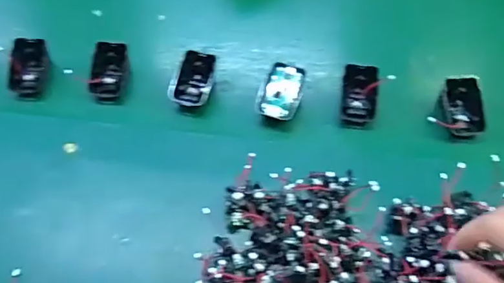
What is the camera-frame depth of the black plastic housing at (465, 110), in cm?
56.5
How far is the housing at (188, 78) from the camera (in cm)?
58.4
